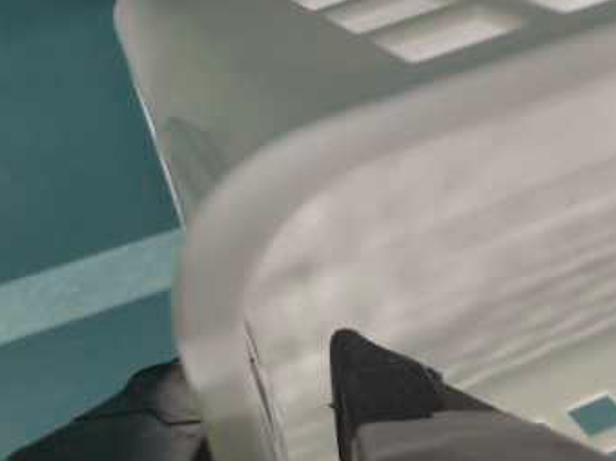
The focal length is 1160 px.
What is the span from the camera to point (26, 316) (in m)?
0.222

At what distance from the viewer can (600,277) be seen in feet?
0.826

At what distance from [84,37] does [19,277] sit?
0.047 meters

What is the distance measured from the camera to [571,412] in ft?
0.815

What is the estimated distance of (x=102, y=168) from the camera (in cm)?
21.5

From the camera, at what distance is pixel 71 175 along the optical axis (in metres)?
0.214

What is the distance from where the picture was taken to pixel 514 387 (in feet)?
0.828

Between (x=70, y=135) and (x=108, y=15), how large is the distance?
0.075ft

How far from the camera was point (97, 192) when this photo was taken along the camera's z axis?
0.217 meters

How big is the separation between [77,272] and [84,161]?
22mm

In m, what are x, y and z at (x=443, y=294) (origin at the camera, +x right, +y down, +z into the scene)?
(0.028, 0.013, 0.237)

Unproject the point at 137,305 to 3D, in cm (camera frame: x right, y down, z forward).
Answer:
(-3.4, 1.5, 22.8)

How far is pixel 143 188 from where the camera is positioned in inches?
8.62

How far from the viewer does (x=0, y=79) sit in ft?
0.665

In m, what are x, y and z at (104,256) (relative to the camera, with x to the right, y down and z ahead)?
(-0.039, 0.005, 0.222)
